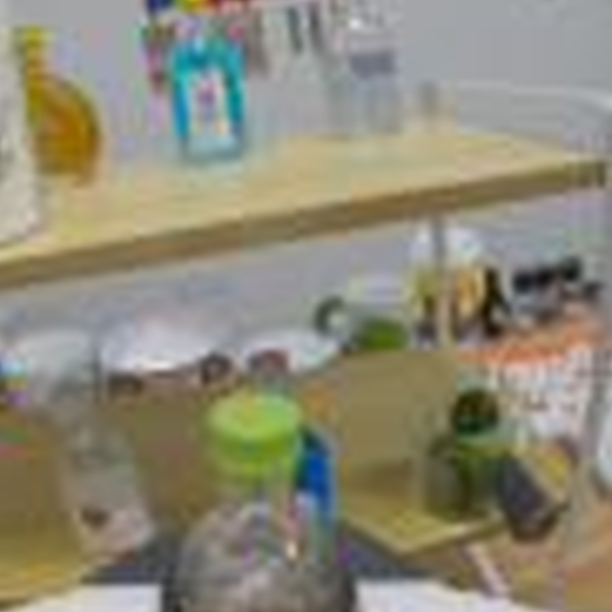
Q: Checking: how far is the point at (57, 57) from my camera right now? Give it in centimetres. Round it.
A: It's about 172 cm away.
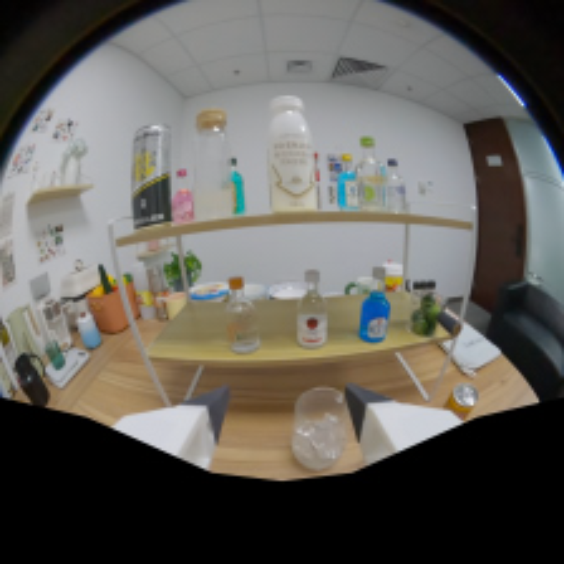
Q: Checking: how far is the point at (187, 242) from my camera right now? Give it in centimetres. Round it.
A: It's about 203 cm away.
